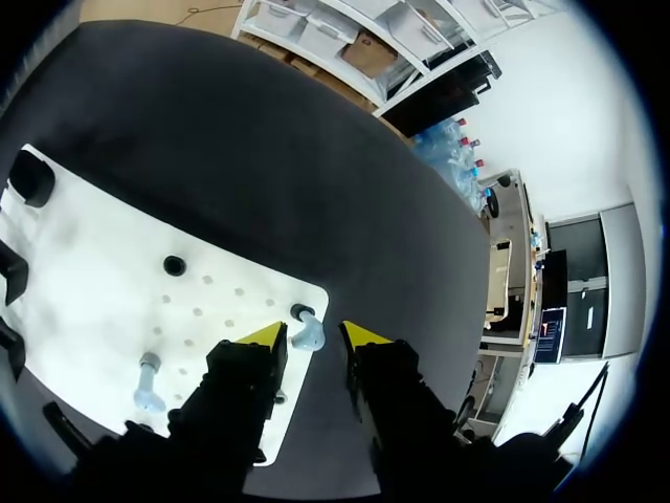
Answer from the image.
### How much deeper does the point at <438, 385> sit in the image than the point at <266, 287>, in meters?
0.097 metres

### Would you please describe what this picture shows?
A wide-angle view shows a two-fingered gripper over a white board with small pale blue and black parts on a dark table, with shelves, bottles and a desk in the background.

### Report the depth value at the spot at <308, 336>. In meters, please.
0.102 metres

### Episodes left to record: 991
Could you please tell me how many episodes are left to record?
991 episodes

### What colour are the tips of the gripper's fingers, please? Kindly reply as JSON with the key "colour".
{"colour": "yellow"}

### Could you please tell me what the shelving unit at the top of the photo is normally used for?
It is normally used for storing and organising items.

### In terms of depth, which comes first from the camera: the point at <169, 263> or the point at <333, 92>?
the point at <169, 263>

